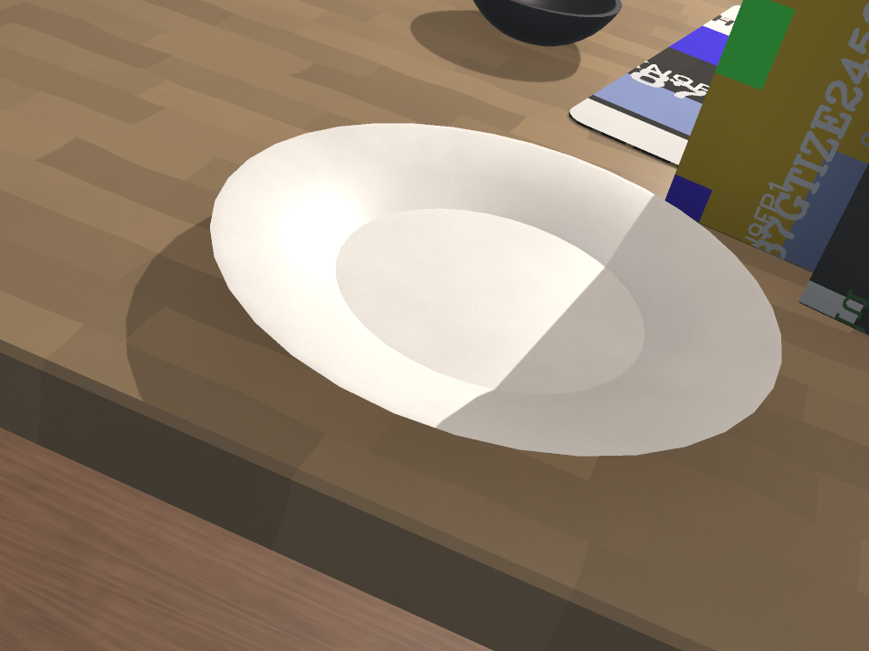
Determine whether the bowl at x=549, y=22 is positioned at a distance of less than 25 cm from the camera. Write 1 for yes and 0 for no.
0
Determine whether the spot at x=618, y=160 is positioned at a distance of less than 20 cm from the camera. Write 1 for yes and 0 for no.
0
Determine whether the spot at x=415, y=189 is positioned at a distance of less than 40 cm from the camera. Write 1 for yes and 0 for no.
1
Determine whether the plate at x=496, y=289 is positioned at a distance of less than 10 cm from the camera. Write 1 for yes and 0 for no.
0
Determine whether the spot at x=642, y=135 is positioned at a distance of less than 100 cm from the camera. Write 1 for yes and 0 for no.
1
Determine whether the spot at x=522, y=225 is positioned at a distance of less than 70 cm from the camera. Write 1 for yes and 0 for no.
1
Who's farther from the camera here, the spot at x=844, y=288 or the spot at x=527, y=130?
My answer is the spot at x=527, y=130.
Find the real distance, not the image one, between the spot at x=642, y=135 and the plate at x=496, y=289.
approx 16.2 cm
